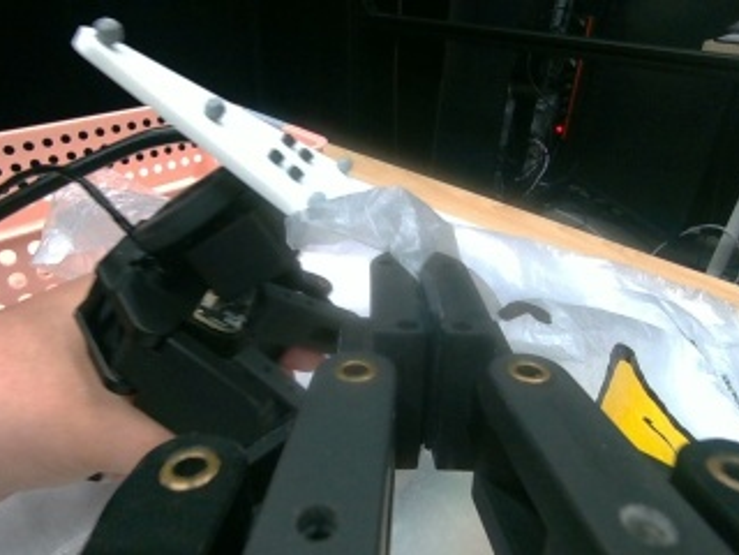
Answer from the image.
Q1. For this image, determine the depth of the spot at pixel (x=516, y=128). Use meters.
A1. 1.782 meters

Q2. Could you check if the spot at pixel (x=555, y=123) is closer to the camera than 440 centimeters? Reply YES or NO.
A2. YES

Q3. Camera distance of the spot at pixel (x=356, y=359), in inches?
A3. 3.0 inches

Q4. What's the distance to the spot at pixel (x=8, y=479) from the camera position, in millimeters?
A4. 154 millimeters

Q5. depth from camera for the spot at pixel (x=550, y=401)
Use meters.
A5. 0.066 meters

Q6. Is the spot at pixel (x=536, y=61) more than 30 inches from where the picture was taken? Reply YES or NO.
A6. YES

